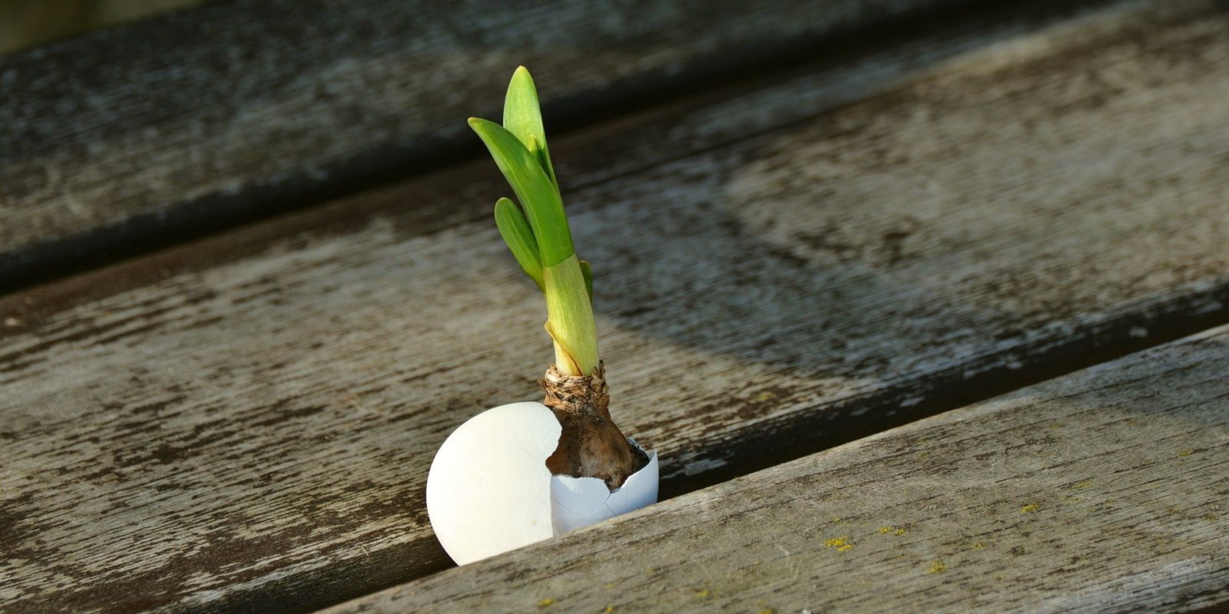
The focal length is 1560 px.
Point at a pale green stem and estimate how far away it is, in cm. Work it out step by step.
Position in the image: (571, 318)
Endpoints: (561, 262), (579, 374)
Span in the image = √((579 - 561)² + (374 - 262)²) = 113 px
Physical span ≈ 2.7 cm
Depth = focal length · physical span / span in the image = 1560 · 2.7 / 113 = 37.3 cm
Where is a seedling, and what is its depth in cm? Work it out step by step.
Position in the image: (574, 387)
Endpoints: (526, 70), (538, 538)
Span in the image = √((538 - 526)² + (538 - 70)²) = 468 px
Physical span ≈ 11.2 cm
Depth = focal length · physical span / span in the image = 1560 · 11.2 / 468 = 37.3 cm
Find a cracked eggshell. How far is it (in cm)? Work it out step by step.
Position in the image: (518, 485)
Endpoints: (427, 488), (655, 483)
Span in the image = √((655 - 427)² + (488 - 483)²) = 228 px
Physical span ≈ 5.5 cm
Depth = focal length · physical span / span in the image = 1560 · 5.5 / 228 = 37.6 cm
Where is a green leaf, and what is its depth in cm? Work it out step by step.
Position in the image: (530, 190)
Endpoints: (485, 120), (567, 258)
Span in the image = √((567 - 485)² + (258 - 120)²) = 161 px
Physical span ≈ 3.6 cm
Depth = focal length · physical span / span in the image = 1560 · 3.6 / 161 = 34.9 cm
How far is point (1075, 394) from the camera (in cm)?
40.4
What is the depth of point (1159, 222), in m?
0.49
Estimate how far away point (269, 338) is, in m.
0.47
